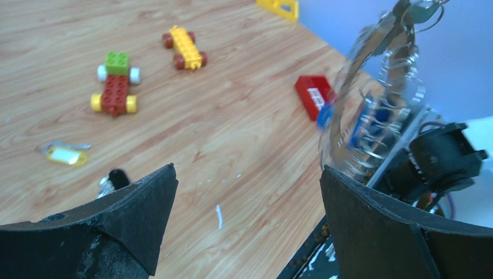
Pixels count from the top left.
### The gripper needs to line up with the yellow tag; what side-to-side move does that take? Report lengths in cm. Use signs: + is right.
-25.4

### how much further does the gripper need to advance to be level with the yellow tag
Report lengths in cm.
11.6

